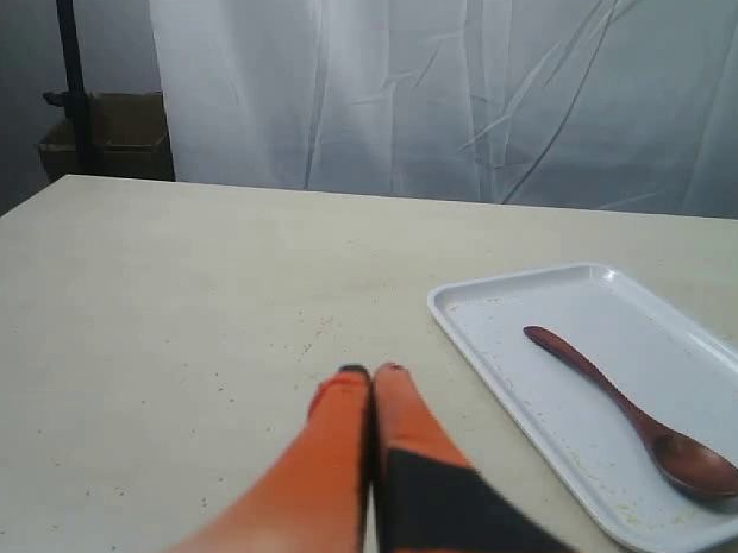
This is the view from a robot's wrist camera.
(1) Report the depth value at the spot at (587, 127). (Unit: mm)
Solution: Somewhere near 758 mm.
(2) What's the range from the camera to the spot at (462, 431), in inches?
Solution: Somewhere near 14.7 in.
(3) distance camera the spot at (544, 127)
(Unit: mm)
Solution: Roughly 767 mm from the viewpoint.
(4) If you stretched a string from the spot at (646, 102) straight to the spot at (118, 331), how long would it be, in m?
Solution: 0.659 m or so.
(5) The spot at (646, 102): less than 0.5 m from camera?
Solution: No.
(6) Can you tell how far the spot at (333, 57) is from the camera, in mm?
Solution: It's 748 mm away.
